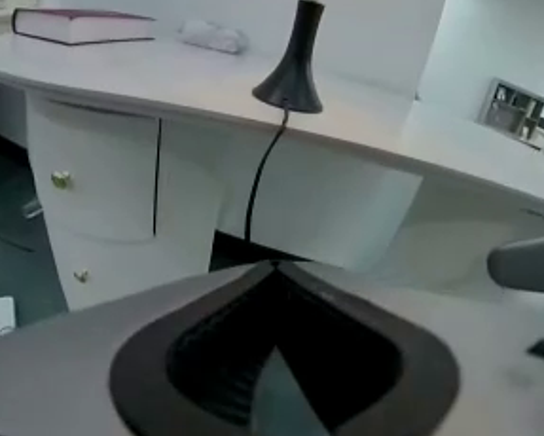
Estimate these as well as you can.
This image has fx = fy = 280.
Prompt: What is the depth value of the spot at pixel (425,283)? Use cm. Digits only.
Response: 52.1

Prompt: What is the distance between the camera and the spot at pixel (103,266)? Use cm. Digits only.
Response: 51.3

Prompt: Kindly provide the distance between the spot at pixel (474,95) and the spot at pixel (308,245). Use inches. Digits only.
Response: 133.8

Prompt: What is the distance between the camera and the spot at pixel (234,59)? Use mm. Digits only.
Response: 555

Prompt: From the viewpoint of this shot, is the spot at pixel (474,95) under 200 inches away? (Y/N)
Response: Y

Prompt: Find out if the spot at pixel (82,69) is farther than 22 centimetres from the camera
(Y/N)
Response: Y

